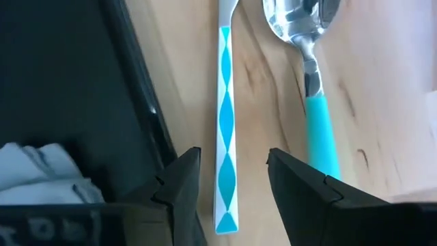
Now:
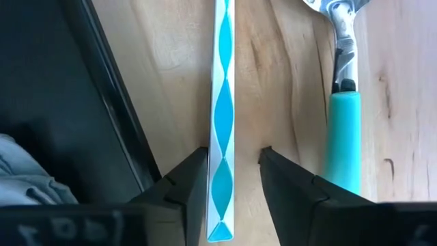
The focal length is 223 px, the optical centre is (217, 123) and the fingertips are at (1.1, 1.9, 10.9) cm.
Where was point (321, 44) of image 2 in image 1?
[295, 66]
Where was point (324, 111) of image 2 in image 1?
[304, 112]
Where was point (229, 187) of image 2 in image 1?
[233, 182]
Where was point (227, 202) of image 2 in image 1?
[231, 194]
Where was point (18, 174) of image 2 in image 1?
[59, 179]
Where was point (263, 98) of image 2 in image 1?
[257, 105]
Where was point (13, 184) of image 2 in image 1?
[53, 187]
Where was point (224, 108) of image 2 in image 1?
[227, 114]
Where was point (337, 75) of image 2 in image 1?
[308, 85]
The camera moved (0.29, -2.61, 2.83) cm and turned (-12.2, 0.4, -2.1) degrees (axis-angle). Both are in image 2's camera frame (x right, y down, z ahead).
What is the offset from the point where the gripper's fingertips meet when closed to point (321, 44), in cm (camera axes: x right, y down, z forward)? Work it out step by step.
In image 1: (295, 66)
Lens distortion: small
Without the rotation = (295, 66) rotated by (12.2, -0.4, 2.1) degrees = (303, 15)
Disparity in y = 15 - 44 = -29 px
Pixels from centre = 15 - 123 = -108 px
Depth = (focal length · move down - pixels from centre · move ahead) / disparity = (223 · (-2.61) - (-108) · 2.83) / (-29) = (-582.03 - (-305.64)) / (-29) = -276.39 / (-29) = 9.5 cm
Right of the camera = (x - centre x) · depth / focal length = (321 - 217) · 9.5 / 223 = 4.4 cm
Down from the camera = (y - centre y) · depth / focal length = (44 - 123) · 9.5 / 223 = -3.4 cm
Offset = (right, down, depth) - fingertips = (4.4, -3.4, 9.5) - (1.1, 1.9, 10.9) = (3.3, -5.3, -1.4) cm
Would closing now pinch that exact spot? no
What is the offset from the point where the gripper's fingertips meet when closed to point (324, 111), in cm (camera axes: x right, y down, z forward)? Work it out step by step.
In image 1: (304, 112)
Lens distortion: small
Without the rotation = (304, 112) rotated by (12.2, -0.4, 2.1) degrees = (306, 67)
Disparity in y = 67 - 111 = -44 px
Pixels from centre = 67 - 123 = -56 px
Depth = (focal length · move down - pixels from centre · move ahead) / disparity = (223 · (-2.61) - (-56) · 2.83) / (-44) = (-582.03 - (-158.48)) / (-44) = -423.55 / (-44) = 9.6 cm
Right of the camera = (x - centre x) · depth / focal length = (324 - 217) · 9.6 / 223 = 4.6 cm
Down from the camera = (y - centre y) · depth / focal length = (111 - 123) · 9.6 / 223 = -0.5 cm
Offset = (right, down, depth) - fingertips = (4.6, -0.5, 9.6) - (1.1, 1.9, 10.9) = (3.5, -2.4, -1.3) cm
Would closing now pinch that exact spot? no
